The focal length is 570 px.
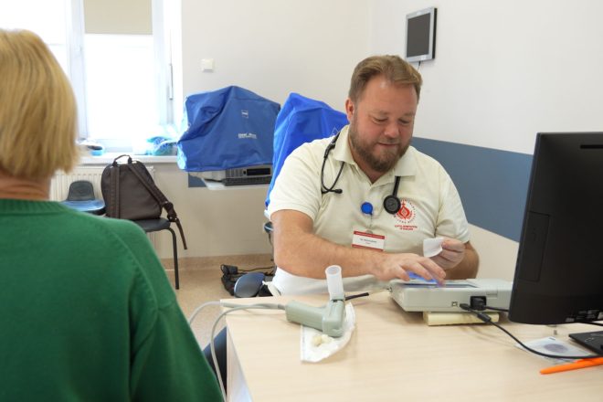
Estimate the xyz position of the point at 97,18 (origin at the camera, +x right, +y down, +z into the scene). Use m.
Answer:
(-1.53, -1.37, 4.30)

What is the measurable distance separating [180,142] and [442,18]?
5.73 feet

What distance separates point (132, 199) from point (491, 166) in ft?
7.36

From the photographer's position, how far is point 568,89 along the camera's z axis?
227 cm

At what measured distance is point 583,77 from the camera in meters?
2.19

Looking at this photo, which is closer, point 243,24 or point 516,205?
point 516,205

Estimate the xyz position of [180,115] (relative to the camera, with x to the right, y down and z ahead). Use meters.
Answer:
(-0.91, -0.64, 4.32)

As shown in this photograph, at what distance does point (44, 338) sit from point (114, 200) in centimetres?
314

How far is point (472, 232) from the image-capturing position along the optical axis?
2965 millimetres

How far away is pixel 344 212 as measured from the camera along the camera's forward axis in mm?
1820

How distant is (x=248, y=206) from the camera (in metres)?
4.35

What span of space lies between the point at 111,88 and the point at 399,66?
3166mm

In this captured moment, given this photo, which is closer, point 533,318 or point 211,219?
point 533,318

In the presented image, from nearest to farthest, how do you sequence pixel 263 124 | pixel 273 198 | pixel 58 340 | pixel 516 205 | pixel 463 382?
pixel 58 340 < pixel 463 382 < pixel 273 198 < pixel 516 205 < pixel 263 124

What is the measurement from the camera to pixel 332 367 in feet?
3.72

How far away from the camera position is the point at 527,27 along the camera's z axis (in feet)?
8.16

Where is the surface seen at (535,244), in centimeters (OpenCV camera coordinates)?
(45, 8, 110)

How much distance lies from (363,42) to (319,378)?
3.66 metres

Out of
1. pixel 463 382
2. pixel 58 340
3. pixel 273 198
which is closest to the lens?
pixel 58 340

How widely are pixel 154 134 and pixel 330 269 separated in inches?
127

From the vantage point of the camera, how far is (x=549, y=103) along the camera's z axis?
2.38 metres

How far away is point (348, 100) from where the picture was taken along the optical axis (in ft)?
6.50

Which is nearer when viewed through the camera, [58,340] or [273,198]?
[58,340]
